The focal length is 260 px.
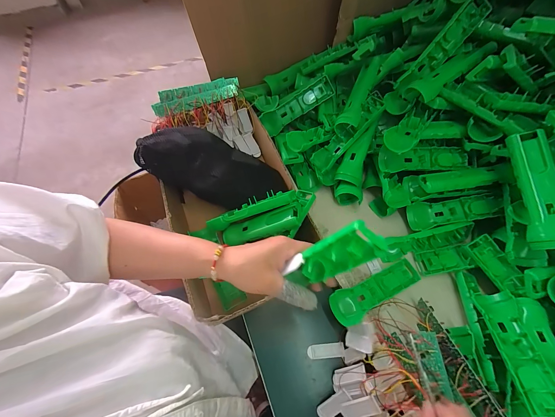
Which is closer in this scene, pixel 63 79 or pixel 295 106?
pixel 295 106

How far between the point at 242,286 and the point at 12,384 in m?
0.174

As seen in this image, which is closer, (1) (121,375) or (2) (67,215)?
(1) (121,375)

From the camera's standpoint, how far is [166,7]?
4.641 feet

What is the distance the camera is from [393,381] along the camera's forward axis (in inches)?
13.41

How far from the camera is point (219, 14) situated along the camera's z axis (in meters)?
0.508

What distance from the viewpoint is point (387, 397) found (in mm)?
341

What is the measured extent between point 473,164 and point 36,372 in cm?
58.2

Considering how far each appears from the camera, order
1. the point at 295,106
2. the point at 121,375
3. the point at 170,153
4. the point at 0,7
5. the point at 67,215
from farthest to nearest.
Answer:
the point at 0,7 > the point at 295,106 > the point at 170,153 > the point at 67,215 > the point at 121,375

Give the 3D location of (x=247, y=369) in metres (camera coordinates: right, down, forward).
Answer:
(-0.051, 0.279, 0.443)

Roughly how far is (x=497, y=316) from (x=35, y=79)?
1740 millimetres

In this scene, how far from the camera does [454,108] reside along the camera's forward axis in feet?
1.398

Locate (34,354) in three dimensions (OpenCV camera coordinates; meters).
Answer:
(-0.153, 0.092, 0.161)

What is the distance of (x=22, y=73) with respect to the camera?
1.105 m

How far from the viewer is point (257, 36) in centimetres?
60.3

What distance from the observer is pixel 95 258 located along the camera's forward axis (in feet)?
0.861

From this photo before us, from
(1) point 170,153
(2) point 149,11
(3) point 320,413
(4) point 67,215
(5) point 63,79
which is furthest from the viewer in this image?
(2) point 149,11

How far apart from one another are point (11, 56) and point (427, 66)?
5.084ft

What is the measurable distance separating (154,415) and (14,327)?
0.393ft

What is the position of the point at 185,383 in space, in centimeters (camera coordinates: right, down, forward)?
(-8.9, 16.9, 24.8)

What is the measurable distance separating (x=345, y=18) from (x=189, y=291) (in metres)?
0.561

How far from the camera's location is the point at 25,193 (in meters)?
0.230

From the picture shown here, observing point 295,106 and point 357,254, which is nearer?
point 357,254
